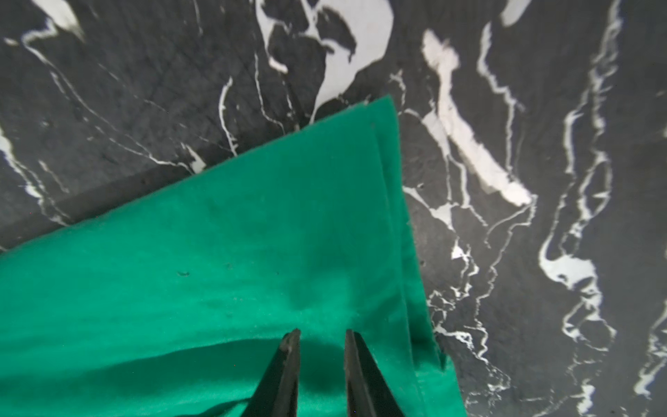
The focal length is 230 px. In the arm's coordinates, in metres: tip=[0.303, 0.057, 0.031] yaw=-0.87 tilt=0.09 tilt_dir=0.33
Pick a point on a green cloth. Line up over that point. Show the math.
Green cloth: pixel (151, 303)
Spot straight below the gripper: (323, 304)
Offset right in the picture ≈ -0.078 m
Offset up in the picture ≈ 0.007 m
Picture right, in the arm's axes = (cos(yaw), sin(yaw)) = (cos(-0.87), sin(-0.87)) = (0.645, -0.764)
Picture up, in the arm's axes = (-sin(yaw), cos(yaw)) = (0.764, 0.645)
Move = offset right * picture right + offset up * picture up = -0.078 * (0.645, -0.764) + 0.007 * (0.764, 0.645) = (-0.045, 0.064) m
Goal = tip + move = (0.303, 0.057) + (-0.045, 0.064) = (0.258, 0.121) m
Distance to move = sqrt((-0.045)^2 + 0.064^2) = 0.078 m
Lined up already (within 0.02 m)? 0.078 >= 0.02, so no
